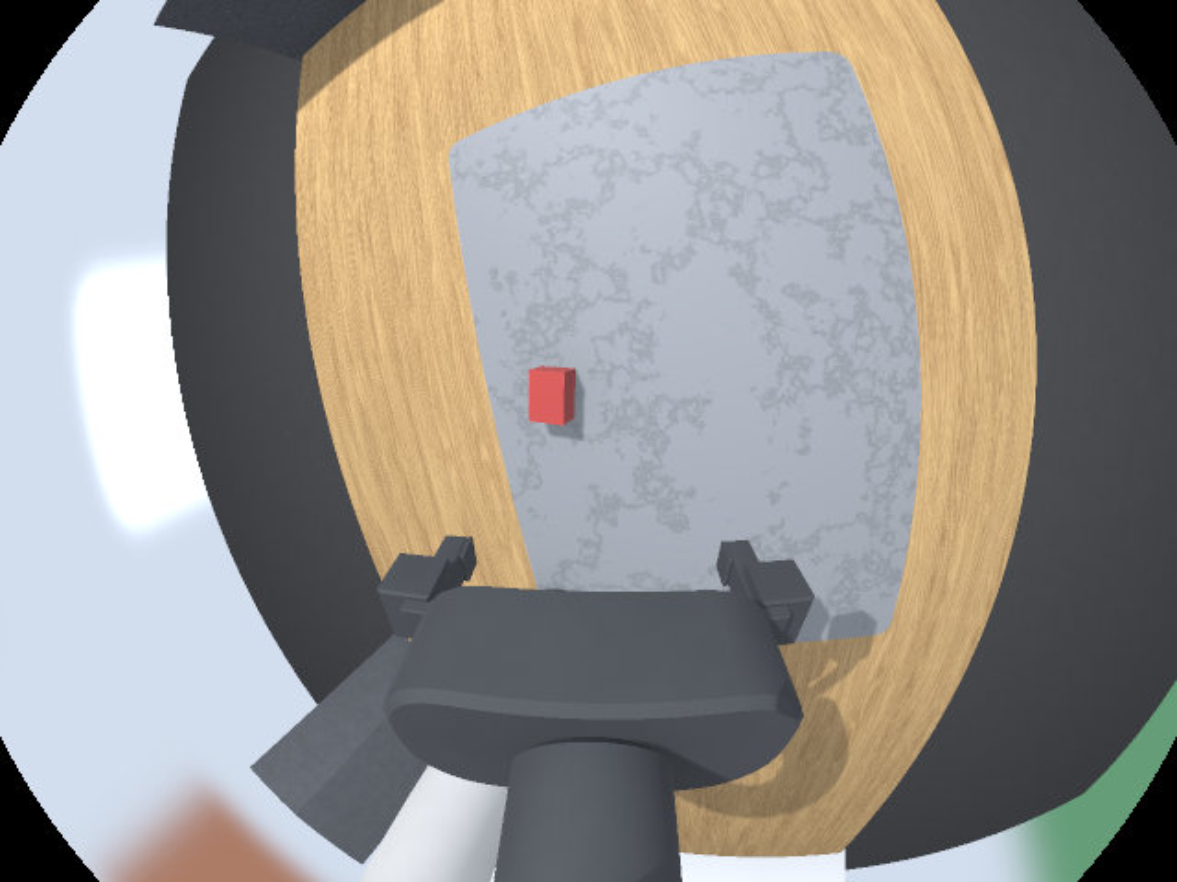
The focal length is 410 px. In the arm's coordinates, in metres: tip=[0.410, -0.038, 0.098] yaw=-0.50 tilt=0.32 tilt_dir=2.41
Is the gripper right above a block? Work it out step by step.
Block: at (552, 394)
Going straight down, the gripper lands at: (663, 440)
Offset right in the image ≈ -0.086 m
Offset up in the image ≈ 0.036 m
Image right, in the arm's axes = (cos(yaw), sin(yaw)) = (cos(-0.50), sin(-0.50)) = (0.878, -0.479)
Image up, in the arm's axes = (-sin(yaw), cos(yaw)) = (0.479, 0.878)
Move = offset right × image right + offset up × image up = -0.086 × (0.878, -0.479) + 0.036 × (0.479, 0.878) = (-0.058, 0.073) m
Target = tip + move = (0.410, -0.038) + (-0.058, 0.073) = (0.352, 0.035) m
Length of the move = √((-0.058)² + 0.073²) = 0.093 m
Lined up (within 0.02 m)? 0.093 ≥ 0.02, so no
